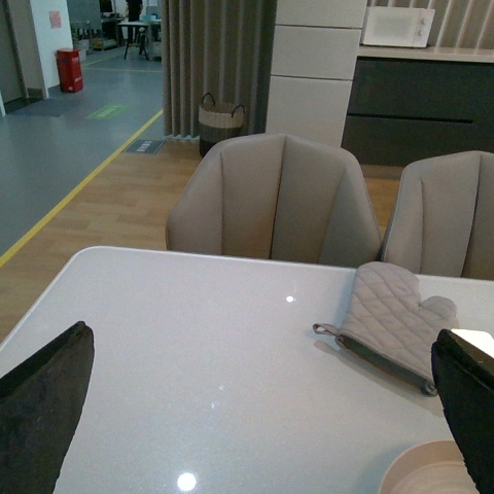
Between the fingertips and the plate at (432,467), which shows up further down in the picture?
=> the plate at (432,467)
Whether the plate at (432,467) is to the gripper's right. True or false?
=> true
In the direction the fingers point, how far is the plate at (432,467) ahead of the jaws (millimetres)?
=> 181 mm
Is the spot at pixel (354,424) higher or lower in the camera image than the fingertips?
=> lower
